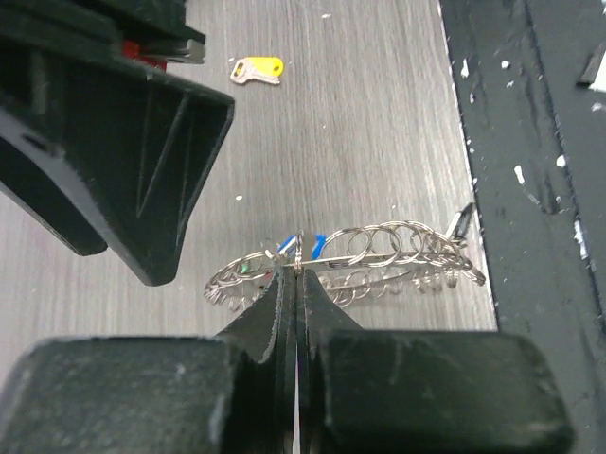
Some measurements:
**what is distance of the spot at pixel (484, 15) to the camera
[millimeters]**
291mm from the camera.

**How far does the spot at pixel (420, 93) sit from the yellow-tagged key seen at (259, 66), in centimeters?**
My estimate is 15.1cm.

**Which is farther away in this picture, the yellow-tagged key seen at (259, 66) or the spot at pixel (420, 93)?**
The yellow-tagged key seen at (259, 66) is further away.

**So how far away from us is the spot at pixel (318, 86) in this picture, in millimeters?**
Approximately 327mm.

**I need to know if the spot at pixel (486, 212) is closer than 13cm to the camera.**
No

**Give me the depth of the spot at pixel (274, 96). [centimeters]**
About 34.0cm.

